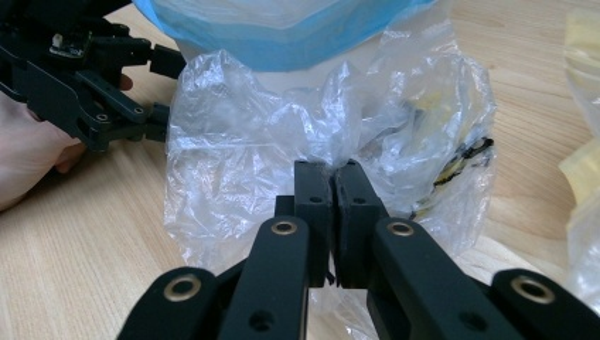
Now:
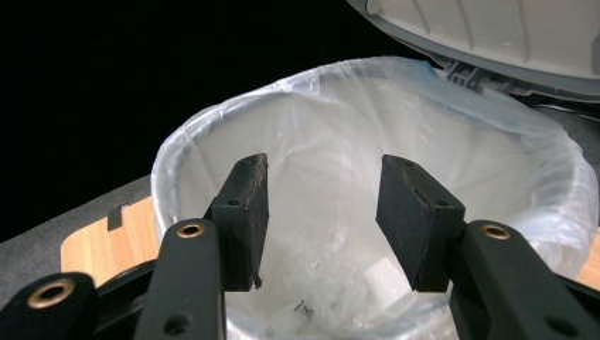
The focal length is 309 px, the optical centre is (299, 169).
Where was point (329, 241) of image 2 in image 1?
out of view
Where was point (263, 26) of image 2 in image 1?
out of view
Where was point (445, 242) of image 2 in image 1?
on the gripper
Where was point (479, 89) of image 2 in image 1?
out of view
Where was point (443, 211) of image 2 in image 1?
on the gripper
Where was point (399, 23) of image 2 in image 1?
out of view
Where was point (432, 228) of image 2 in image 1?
on the gripper
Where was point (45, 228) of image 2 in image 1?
out of view
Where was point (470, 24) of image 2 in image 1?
out of view
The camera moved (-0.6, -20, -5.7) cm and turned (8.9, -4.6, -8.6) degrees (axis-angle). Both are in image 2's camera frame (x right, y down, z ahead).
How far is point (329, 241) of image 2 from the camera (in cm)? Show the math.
Same point in image 1: out of view, so can't triangulate
Estimated depth ≈ 33.7 cm
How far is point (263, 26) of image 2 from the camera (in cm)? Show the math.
Same point in image 1: out of view, so can't triangulate
Estimated depth ≈ 122.6 cm
